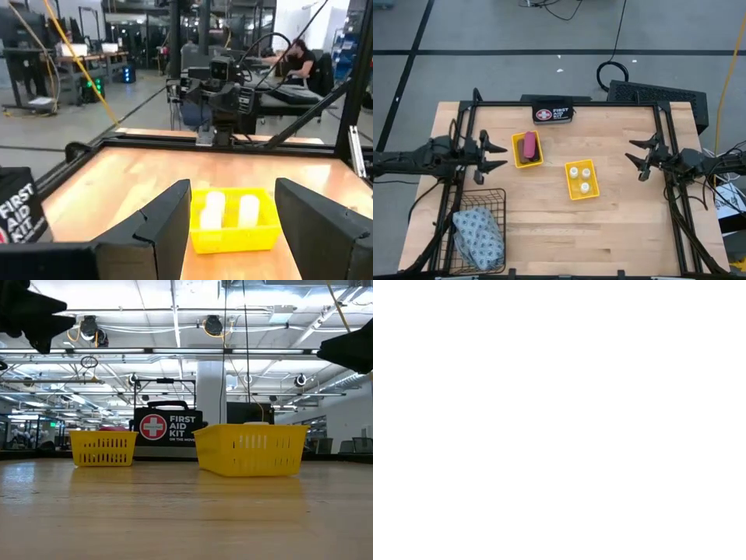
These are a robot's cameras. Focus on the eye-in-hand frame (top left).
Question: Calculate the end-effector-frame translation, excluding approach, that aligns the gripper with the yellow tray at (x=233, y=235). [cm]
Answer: right: 2.3 centimetres, down: 19.9 centimetres

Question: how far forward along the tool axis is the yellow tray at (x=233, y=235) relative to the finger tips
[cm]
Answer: approximately 20.5 centimetres

